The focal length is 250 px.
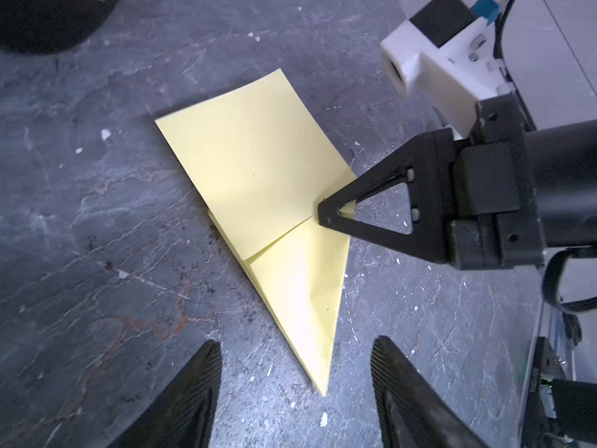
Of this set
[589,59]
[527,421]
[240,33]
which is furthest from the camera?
[589,59]

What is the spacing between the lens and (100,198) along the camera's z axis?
136mm

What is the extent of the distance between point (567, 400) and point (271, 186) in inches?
17.97

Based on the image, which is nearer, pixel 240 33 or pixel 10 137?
pixel 10 137

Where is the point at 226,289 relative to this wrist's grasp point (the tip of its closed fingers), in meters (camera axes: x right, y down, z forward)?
(-0.045, -0.008, 0.065)

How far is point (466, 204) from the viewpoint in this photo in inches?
4.22

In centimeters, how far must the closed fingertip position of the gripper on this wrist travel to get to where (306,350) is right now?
8.4

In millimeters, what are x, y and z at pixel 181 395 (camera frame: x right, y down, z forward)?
(-31, 43, 69)

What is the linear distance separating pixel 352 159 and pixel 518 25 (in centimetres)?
50.2

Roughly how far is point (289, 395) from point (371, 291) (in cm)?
11.0

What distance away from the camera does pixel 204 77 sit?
194 mm

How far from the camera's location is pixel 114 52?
0.16 m

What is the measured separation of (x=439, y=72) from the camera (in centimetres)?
13.9

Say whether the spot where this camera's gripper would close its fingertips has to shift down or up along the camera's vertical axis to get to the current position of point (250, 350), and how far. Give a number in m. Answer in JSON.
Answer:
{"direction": "down", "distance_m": 0.027}

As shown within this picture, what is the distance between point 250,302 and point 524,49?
670 millimetres

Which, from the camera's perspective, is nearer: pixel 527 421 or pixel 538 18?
pixel 527 421

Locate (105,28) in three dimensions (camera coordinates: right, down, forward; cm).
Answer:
(-12.9, -12.2, 16.0)

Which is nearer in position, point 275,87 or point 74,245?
point 74,245

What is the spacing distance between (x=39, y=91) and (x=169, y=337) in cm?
14.3

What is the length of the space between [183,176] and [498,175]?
0.17 meters

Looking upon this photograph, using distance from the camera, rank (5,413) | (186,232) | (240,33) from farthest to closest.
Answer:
(240,33) → (186,232) → (5,413)

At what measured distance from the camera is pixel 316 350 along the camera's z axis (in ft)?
0.58

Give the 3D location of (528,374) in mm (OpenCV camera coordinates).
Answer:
(326, 199, 366)

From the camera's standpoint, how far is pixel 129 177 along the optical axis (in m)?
0.15

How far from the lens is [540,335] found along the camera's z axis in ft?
1.42

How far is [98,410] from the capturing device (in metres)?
0.12

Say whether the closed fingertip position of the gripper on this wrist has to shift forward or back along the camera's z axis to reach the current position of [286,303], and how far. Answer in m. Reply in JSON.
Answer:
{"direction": "forward", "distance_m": 0.075}
